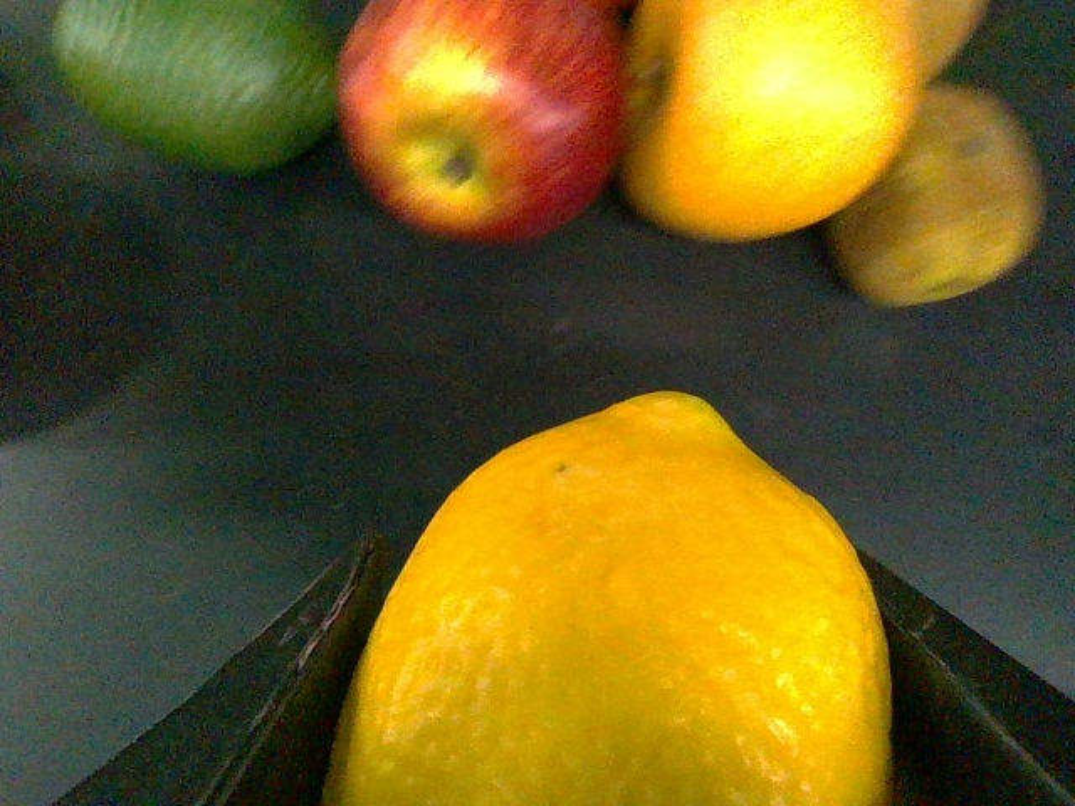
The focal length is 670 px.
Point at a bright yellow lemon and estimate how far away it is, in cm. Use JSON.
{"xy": [622, 623], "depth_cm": 6.3}
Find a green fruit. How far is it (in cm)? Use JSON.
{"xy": [192, 76], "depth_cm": 18.6}
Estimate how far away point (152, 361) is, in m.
0.207
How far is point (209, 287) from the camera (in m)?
0.213
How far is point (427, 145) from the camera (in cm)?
16.7
